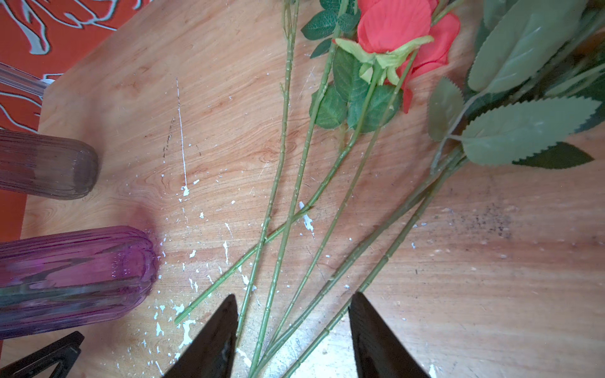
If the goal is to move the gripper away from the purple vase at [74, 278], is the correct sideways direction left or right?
right
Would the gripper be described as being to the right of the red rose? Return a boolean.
false
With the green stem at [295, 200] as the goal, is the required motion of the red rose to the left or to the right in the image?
left
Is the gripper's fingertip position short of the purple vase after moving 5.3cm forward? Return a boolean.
true
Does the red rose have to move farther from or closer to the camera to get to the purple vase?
farther
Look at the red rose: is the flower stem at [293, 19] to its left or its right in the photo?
left
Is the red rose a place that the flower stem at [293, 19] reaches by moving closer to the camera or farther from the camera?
closer
